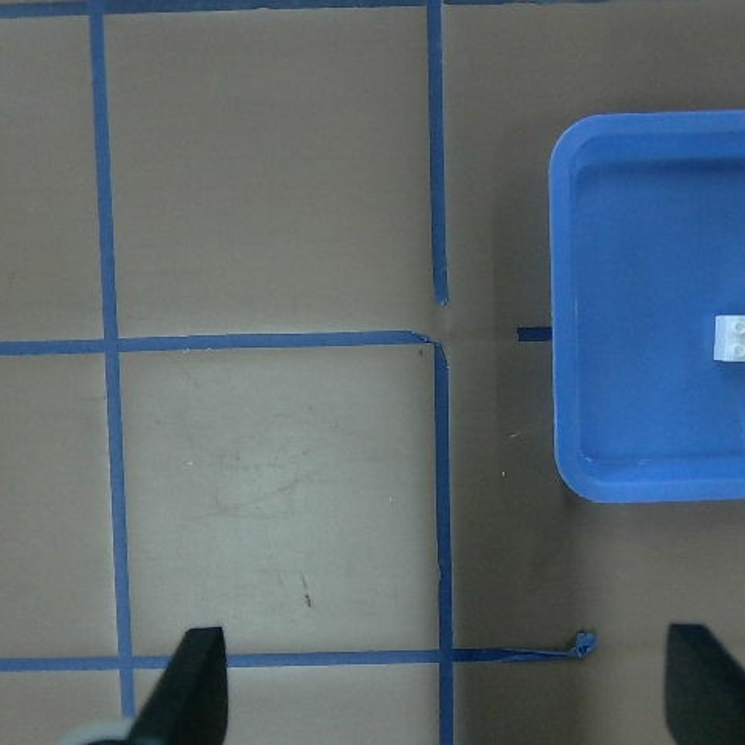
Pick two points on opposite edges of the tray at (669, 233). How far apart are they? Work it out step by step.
Actual span ≈ 26.4 cm
Opposite edges: (716, 113), (724, 499)
Apparent span = √((724 - 716)² + (499 - 113)²) = 386 px
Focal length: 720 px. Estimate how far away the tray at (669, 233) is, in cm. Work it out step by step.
Distance = focal length · actual span / apparent span = 720 · 26.4 / 386 = 49.2 cm
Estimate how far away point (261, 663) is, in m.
0.542
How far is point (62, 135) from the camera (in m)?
0.517
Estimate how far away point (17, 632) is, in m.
0.541
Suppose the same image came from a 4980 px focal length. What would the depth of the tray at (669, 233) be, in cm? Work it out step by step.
Distance = focal length · actual span / apparent span = 4980 · 26.4 / 386 = 340.6 cm
